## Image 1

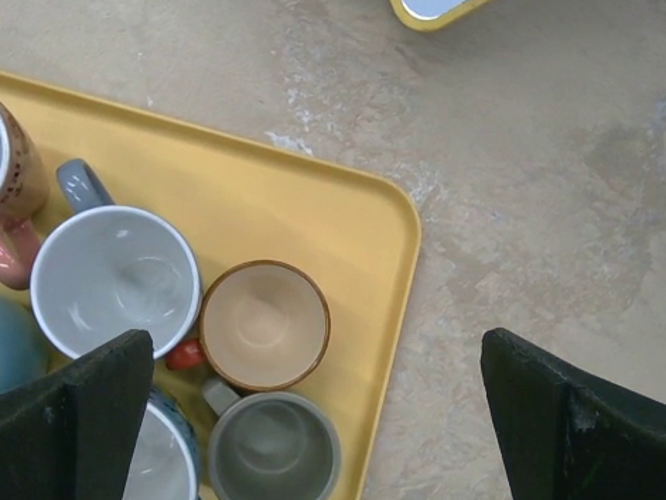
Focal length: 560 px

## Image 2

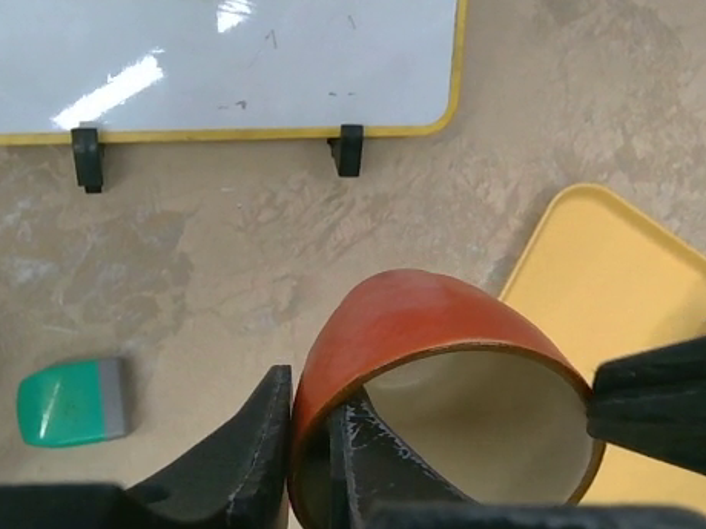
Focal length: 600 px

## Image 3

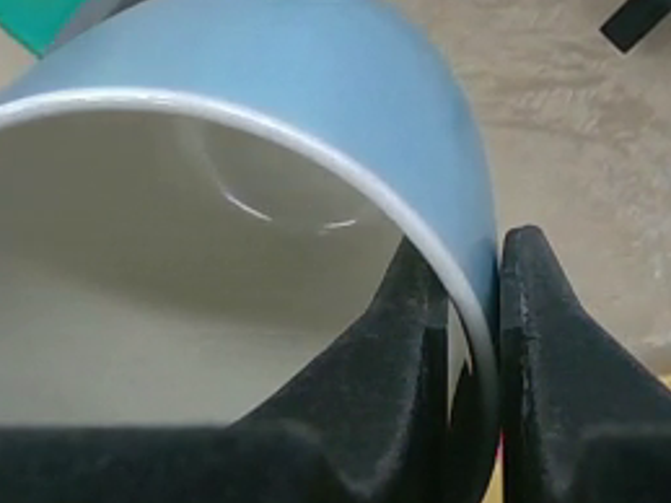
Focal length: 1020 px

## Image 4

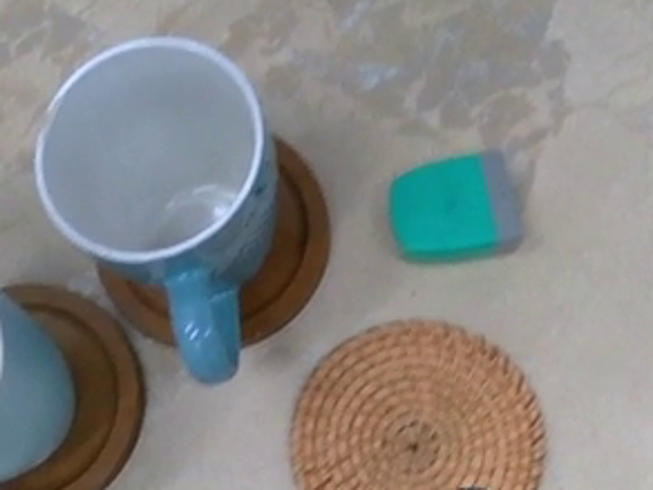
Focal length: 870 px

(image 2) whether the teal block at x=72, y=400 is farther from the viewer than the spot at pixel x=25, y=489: yes
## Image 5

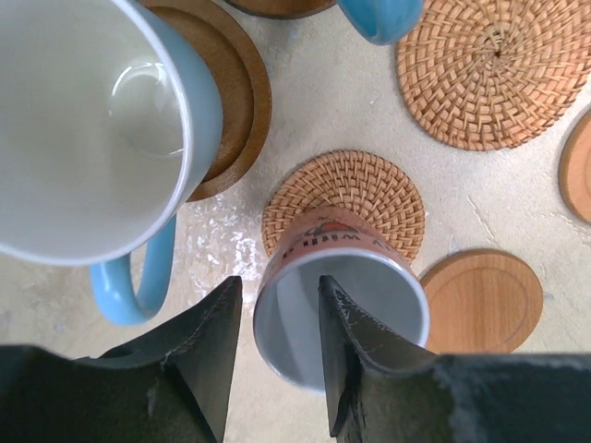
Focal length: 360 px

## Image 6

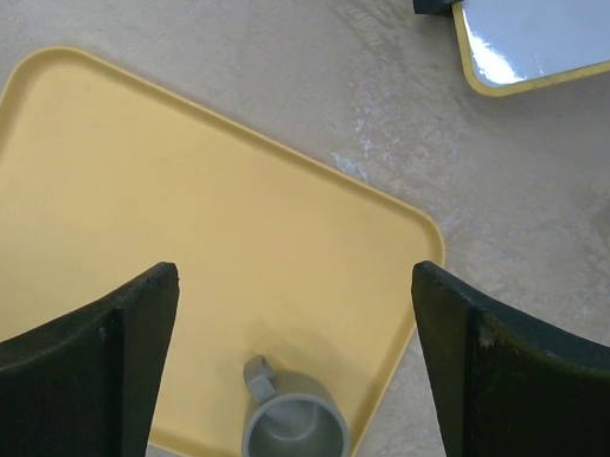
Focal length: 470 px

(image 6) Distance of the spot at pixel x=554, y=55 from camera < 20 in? yes
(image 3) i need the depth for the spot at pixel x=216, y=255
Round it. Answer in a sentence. The picture puts the spot at pixel x=216, y=255 at a depth of 7 in.
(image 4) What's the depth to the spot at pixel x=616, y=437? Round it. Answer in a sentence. The depth of the spot at pixel x=616, y=437 is 14 in.
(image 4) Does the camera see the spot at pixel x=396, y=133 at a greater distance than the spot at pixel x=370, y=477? yes
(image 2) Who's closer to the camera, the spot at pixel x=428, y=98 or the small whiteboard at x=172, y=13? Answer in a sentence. Between the small whiteboard at x=172, y=13 and the spot at pixel x=428, y=98, the nearer to the camera turns out to be the small whiteboard at x=172, y=13.
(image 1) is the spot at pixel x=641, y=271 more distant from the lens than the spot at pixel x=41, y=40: yes
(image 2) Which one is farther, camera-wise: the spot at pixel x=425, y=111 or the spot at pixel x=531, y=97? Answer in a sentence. Of the spot at pixel x=425, y=111 and the spot at pixel x=531, y=97, the more remote from the camera is the spot at pixel x=531, y=97.
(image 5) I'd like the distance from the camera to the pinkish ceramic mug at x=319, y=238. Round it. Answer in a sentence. The z-distance from the camera to the pinkish ceramic mug at x=319, y=238 is 6 in.
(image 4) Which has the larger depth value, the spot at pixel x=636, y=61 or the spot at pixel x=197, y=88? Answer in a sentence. When the spot at pixel x=636, y=61 and the spot at pixel x=197, y=88 are compared by camera distance, the farther is the spot at pixel x=636, y=61.
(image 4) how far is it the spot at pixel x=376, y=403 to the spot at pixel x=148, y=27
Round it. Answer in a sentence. From the spot at pixel x=376, y=403 to the spot at pixel x=148, y=27 it is 9 in.
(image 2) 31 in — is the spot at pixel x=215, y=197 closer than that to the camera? yes
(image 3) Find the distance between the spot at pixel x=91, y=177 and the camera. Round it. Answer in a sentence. The spot at pixel x=91, y=177 lies at roughly 7 in from the camera.
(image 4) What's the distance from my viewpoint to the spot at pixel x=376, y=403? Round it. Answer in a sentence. The picture puts the spot at pixel x=376, y=403 at a depth of 15 in.
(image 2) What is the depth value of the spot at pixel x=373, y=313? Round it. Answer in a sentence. The spot at pixel x=373, y=313 is at a depth of 5 in.
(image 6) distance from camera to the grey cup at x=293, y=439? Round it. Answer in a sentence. The grey cup at x=293, y=439 sits 13 in from the camera.
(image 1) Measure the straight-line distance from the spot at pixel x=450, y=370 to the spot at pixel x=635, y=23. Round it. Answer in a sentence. The spot at pixel x=450, y=370 and the spot at pixel x=635, y=23 are 10 in apart.
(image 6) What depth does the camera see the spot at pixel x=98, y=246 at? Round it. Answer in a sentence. Along the camera's viewing axis, the spot at pixel x=98, y=246 is 12 in out.
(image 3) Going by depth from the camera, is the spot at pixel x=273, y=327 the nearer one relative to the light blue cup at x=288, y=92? no
